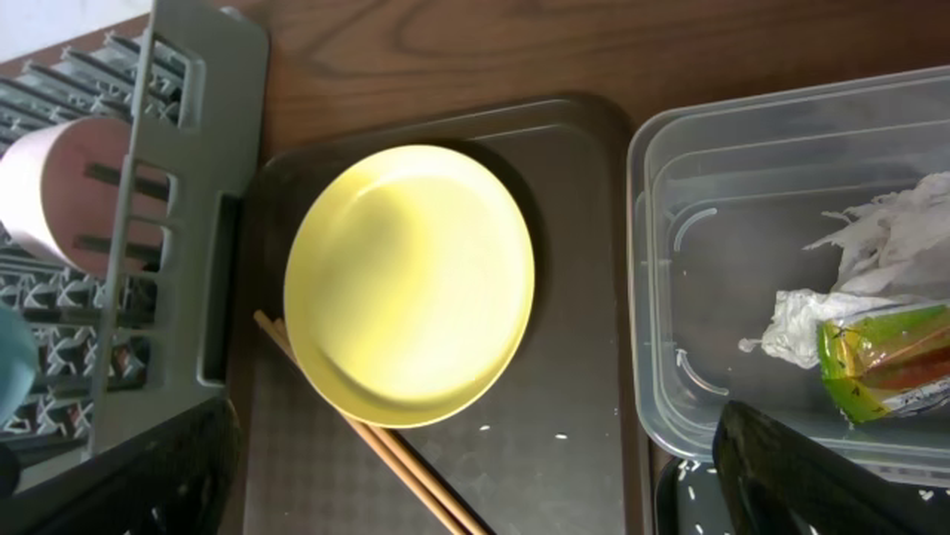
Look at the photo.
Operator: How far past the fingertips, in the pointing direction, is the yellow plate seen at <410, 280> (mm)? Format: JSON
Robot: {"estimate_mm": 226}
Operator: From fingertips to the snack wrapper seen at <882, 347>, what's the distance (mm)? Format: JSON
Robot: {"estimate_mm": 216}
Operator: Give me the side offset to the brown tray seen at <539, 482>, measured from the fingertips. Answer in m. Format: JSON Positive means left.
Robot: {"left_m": -0.039}
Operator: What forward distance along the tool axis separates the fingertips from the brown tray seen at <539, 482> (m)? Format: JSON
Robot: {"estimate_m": 0.131}
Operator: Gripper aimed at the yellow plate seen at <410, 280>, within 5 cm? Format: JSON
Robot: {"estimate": false}
